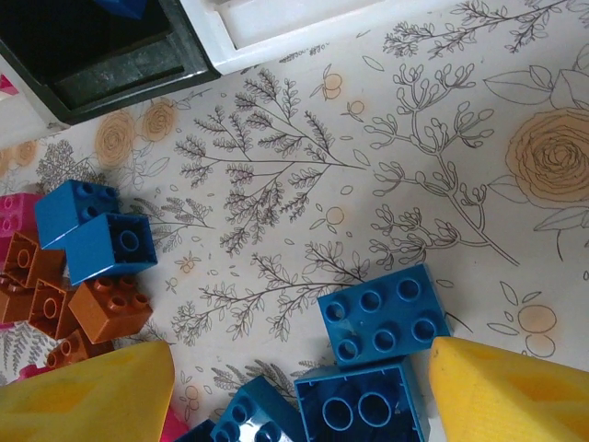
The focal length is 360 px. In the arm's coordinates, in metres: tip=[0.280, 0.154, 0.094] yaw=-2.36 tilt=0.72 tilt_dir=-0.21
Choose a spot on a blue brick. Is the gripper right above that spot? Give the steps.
Blue brick: pixel (383, 318)
Spot straight below the gripper: (364, 326)
Offset right in the image ≈ 0.008 m
Offset up in the image ≈ 0.004 m
Image right, in the arm's axes = (cos(yaw), sin(yaw)) = (cos(-2.36), sin(-2.36)) = (-0.710, -0.704)
Image up, in the arm's axes = (-sin(yaw), cos(yaw)) = (0.704, -0.710)
Move = offset right × image right + offset up × image up = 0.008 × (-0.710, -0.704) + 0.004 × (0.704, -0.710) = (-0.003, -0.008) m
New position = tip + move = (0.280, 0.154) + (-0.003, -0.008) = (0.277, 0.146) m
Length of the move = √((-0.003)² + (-0.008)²) = 0.009 m
Lined up (within 0.02 m)? 0.009 < 0.02, so yes
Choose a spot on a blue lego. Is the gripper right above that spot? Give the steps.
Blue lego: pixel (259, 414)
Spot straight below the gripper: (364, 326)
Offset right in the image ≈ -0.052 m
Offset up in the image ≈ -0.043 m
Image right, in the arm's axes = (cos(yaw), sin(yaw)) = (cos(-2.36), sin(-2.36)) = (-0.710, -0.704)
Image up, in the arm's axes = (-sin(yaw), cos(yaw)) = (0.704, -0.710)
Move = offset right × image right + offset up × image up = -0.052 × (-0.710, -0.704) + (-0.043) × (0.704, -0.710) = (0.007, 0.067) m
New position = tip + move = (0.280, 0.154) + (0.007, 0.067) = (0.287, 0.221) m
Length of the move = √(0.007² + 0.067²) = 0.067 m
Lined up (within 0.02 m)? 0.067 ≥ 0.02, so no
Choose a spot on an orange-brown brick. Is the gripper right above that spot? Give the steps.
Orange-brown brick: pixel (109, 308)
Spot straight below the gripper: (364, 326)
Offset right in the image ≈ -0.142 m
Offset up in the image ≈ 0.004 m
Image right, in the arm's axes = (cos(yaw), sin(yaw)) = (cos(-2.36), sin(-2.36)) = (-0.710, -0.704)
Image up, in the arm's axes = (-sin(yaw), cos(yaw)) = (0.704, -0.710)
Move = offset right × image right + offset up × image up = -0.142 × (-0.710, -0.704) + 0.004 × (0.704, -0.710) = (0.104, 0.097) m
New position = tip + move = (0.280, 0.154) + (0.104, 0.097) = (0.384, 0.251) m
Length of the move = √(0.104² + 0.097²) = 0.142 m
Lined up (within 0.02 m)? 0.142 ≥ 0.02, so no
